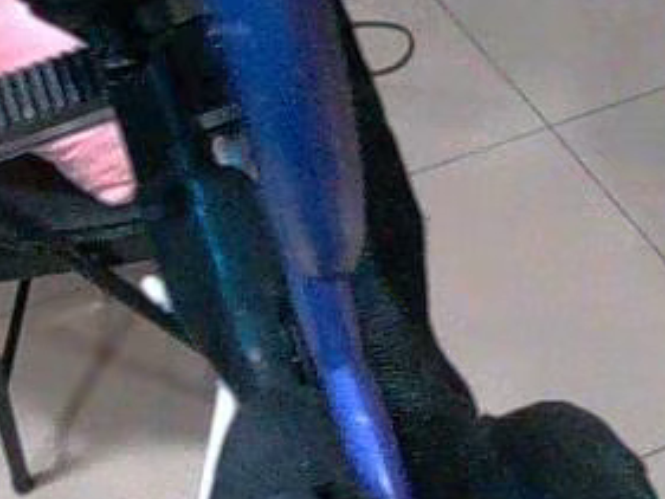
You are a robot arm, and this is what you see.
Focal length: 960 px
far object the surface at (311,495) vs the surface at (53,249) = the surface at (53,249)
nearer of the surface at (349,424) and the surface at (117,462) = the surface at (349,424)
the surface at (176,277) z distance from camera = 5.6 inches
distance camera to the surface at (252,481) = 3.1 inches
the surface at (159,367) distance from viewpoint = 46.9 inches
